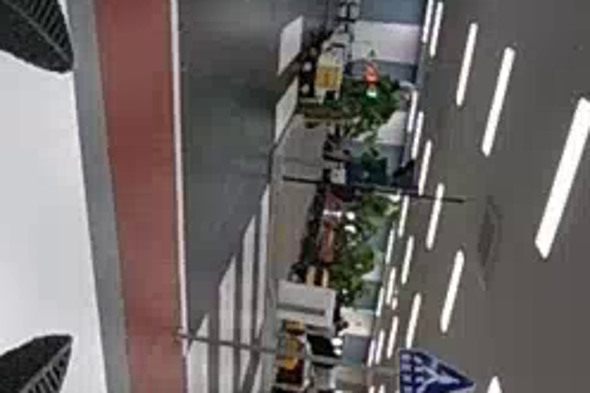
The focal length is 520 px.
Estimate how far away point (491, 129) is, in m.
6.243
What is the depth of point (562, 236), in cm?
394.0
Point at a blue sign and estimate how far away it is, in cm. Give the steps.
Location: (431, 382)
Edge pixels: (400, 376), (467, 376)
Apparent size = 467 - 400 = 67 px
Actual size: about 43.1 cm
Distance = focal length * actual size / apparent size = 520 * 43.1 / 67 = 334.5 cm
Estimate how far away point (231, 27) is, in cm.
420.7
